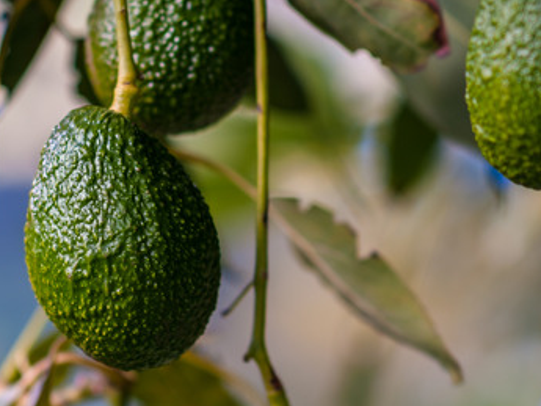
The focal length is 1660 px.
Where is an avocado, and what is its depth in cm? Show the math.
Position in the image: (119, 243)
Endpoints: (79, 108), (154, 366)
Apparent size = sqrt((154 - 79)^2 + (366 - 108)^2) = 269 px
True size: about 9.3 cm
Depth = focal length * true size / apparent size = 1660 * 9.3 / 269 = 57.4 cm
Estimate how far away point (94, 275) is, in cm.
57.1
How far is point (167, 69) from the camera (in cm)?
65.7
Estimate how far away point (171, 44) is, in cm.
66.0
